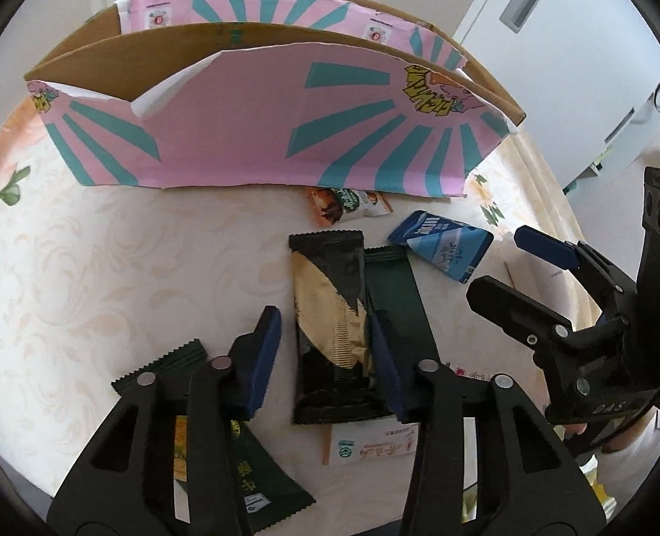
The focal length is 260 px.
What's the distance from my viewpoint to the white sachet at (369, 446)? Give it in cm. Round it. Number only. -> 10
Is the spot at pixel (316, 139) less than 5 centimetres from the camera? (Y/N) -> N
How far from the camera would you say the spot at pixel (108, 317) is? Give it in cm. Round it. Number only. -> 10
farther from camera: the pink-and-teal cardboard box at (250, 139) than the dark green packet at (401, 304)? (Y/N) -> N
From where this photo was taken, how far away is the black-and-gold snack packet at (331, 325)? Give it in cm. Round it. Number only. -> 12
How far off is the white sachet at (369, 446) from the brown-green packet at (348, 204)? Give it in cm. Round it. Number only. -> 14
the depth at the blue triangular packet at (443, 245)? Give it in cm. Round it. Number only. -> 15
